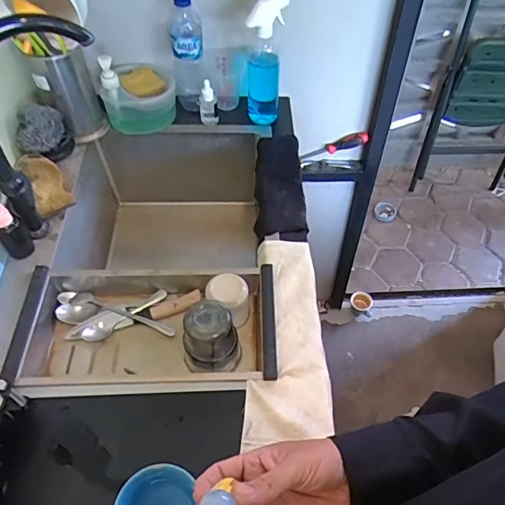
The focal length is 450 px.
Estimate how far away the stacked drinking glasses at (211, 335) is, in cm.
66.3
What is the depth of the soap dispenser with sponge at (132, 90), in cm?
90.2
